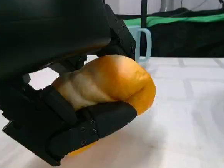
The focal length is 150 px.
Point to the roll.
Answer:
(108, 84)

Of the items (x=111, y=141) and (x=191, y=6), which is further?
(x=191, y=6)

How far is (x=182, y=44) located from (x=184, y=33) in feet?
0.145

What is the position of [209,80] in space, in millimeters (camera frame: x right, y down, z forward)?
(186, -6, 284)

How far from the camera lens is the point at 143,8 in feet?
2.071

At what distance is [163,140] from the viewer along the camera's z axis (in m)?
0.152

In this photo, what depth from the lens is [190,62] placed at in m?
0.409

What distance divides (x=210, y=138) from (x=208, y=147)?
0.047 feet

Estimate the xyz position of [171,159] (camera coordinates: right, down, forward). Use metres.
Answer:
(0.052, 0.066, 0.130)

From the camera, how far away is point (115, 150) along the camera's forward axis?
14.4 cm

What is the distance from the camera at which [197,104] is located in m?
0.211

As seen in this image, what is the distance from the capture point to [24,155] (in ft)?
0.481

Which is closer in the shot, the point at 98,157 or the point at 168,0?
the point at 98,157

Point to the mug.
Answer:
(144,41)

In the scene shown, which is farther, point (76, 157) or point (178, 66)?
point (178, 66)

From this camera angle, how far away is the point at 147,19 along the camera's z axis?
2.105 ft

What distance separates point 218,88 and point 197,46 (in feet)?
1.295

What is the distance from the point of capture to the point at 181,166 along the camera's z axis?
123mm

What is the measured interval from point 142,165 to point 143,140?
3.1cm
